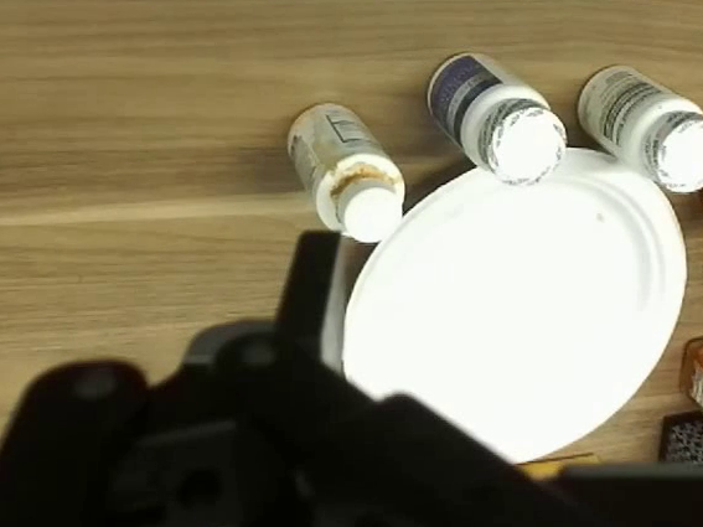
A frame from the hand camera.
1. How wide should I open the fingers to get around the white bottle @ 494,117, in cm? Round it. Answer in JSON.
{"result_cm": 4}
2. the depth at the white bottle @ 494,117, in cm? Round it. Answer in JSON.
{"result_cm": 42}
